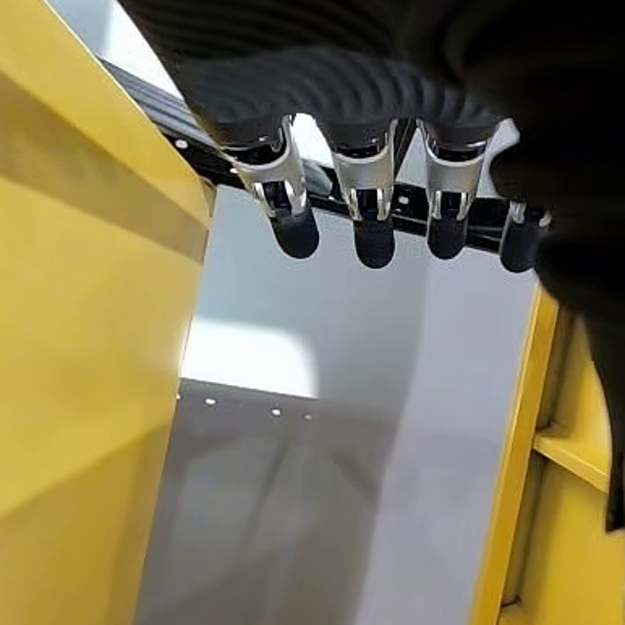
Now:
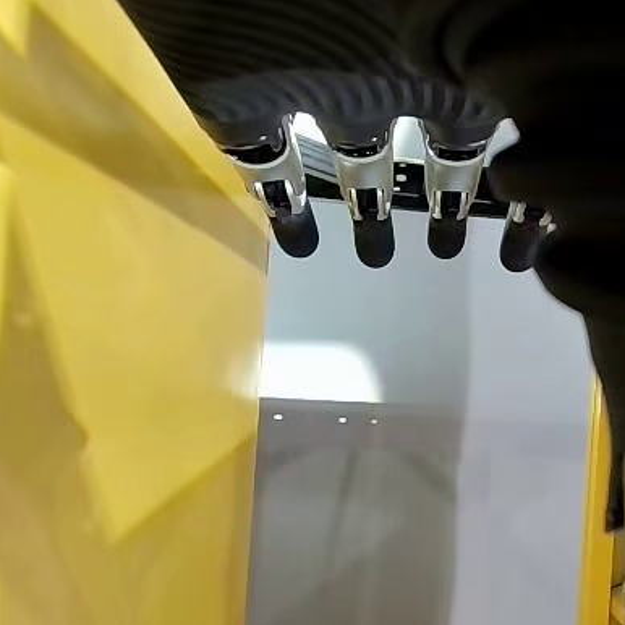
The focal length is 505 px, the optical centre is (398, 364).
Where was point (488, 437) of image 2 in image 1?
[418, 446]
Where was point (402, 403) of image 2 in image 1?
[338, 401]
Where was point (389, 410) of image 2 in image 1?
[324, 406]
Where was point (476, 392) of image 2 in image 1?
[413, 400]
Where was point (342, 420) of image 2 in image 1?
[275, 412]
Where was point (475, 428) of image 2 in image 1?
[407, 435]
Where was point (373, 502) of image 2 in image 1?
[295, 497]
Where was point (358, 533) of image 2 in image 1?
[276, 526]
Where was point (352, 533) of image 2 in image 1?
[269, 525]
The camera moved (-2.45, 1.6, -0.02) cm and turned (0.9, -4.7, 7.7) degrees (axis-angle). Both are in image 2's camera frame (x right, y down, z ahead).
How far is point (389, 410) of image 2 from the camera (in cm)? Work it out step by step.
Match in image 1: (324, 406)
Lens distortion: small
Without the rotation = (324, 406) rotated by (-0.9, 4.7, -7.7) degrees = (372, 420)
Disparity in x = 372 - 389 = -17 px
Pixels from centre = 372 - 398 = -26 px
Depth = (focal length * move right - pixels from centre * move ahead) / disparity = (505 * (-2.45) - (-26) * (-0.02)) / (-17) = (-1237.25 - 0.52) / (-17) = -1237.77 / (-17) = 72.8 cm
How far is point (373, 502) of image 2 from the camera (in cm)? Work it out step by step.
Match in image 1: (295, 497)
Lens distortion: small
Without the rotation = (295, 497) rotated by (-0.9, 4.7, -7.7) degrees = (356, 514)
Disparity in x = 356 - 373 = -17 px
Pixels from centre = 356 - 398 = -42 px
Depth = (focal length * move right - pixels from centre * move ahead) / disparity = (505 * (-2.45) - (-42) * (-0.02)) / (-17) = (-1237.25 - 0.84) / (-17) = -1238.09 / (-17) = 72.8 cm
